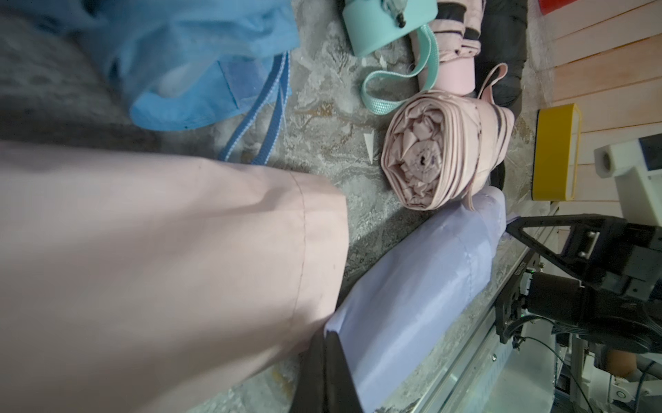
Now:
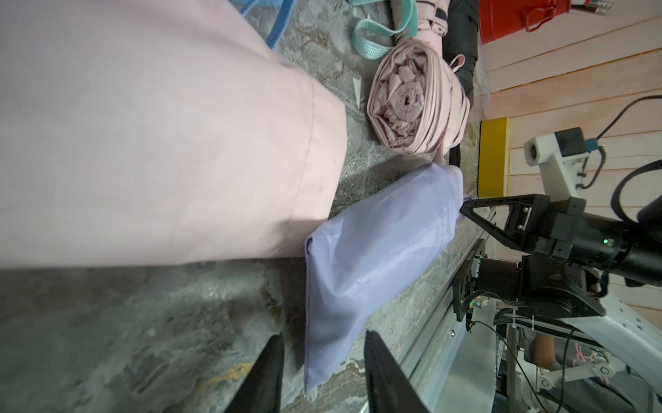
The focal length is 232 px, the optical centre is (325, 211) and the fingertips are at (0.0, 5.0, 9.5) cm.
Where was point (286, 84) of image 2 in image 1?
[273, 228]
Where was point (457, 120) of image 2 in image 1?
[491, 154]
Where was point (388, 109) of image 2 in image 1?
[403, 165]
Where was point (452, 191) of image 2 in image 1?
[485, 231]
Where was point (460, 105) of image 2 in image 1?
[496, 135]
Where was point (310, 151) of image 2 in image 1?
[304, 274]
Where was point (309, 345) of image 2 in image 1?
out of view
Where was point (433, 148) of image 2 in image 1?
[460, 196]
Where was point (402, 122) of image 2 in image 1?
[418, 181]
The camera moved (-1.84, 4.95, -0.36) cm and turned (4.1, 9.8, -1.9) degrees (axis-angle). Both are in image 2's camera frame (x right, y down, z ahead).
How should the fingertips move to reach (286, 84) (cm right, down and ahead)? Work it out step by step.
Same point in image 1: (273, 228)
Lens distortion: small
Corrected for the turn = (273, 228) rotated by (-4.1, -9.8, 1.9) degrees = (228, 244)
Parallax in y = 244 - 84 = 160 px
Pixels from centre = 244 - 211 = 33 px
Depth = (focal length · move down - pixels from centre · move ahead) / parallax = (232 · 4.95 - 33 · (-0.36)) / 160 = (1148.4 - (-11.88)) / 160 = 1160.28 / 160 = 7.3 cm
Right of the camera ≈ -1.2 cm
Down from the camera ≈ -3.7 cm
From the fingertips = (right, down, depth) - fingertips = (-1.2, -3.7, 7.3) - (0.0, 5.0, 9.5) = (-1.2, -8.7, -2.2) cm
Between the fingers? no
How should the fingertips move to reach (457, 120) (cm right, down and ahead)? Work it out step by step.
Same point in image 1: (491, 154)
Lens distortion: small
Corrected for the turn = (491, 154) rotated by (-4.1, -9.8, 1.9) degrees = (437, 180)
Parallax in y = 180 - 120 = 60 px
Pixels from centre = 180 - 211 = -31 px
Depth = (focal length · move down - pixels from centre · move ahead) / parallax = (232 · 4.95 - (-31) · (-0.36)) / 60 = (1148.4 - 11.16) / 60 = 1137.24 / 60 = 19.0 cm
Right of the camera ≈ 10.8 cm
Down from the camera ≈ -7.0 cm
From the fingertips = (right, down, depth) - fingertips = (10.8, -7.0, 19.0) - (0.0, 5.0, 9.5) = (10.8, -12.0, 9.5) cm
Between the fingers? no
